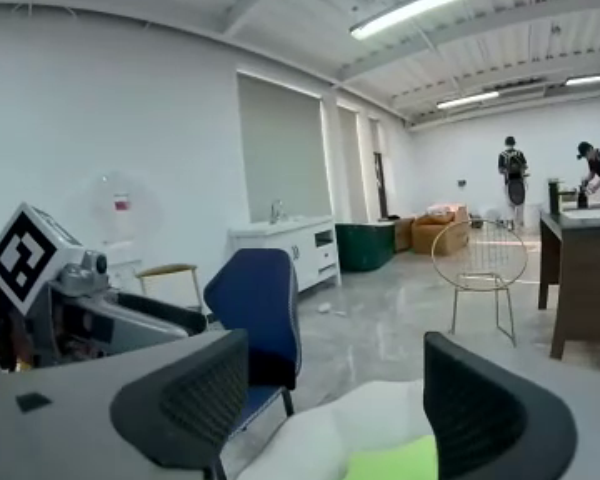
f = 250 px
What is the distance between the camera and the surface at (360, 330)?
approximately 173.0cm

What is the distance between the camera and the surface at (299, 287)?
approximately 228.5cm

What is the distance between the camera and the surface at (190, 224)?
approximately 206.4cm

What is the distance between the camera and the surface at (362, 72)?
approximately 290.5cm

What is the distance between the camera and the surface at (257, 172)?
approximately 263.2cm

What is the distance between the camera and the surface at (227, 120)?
approximately 225.7cm

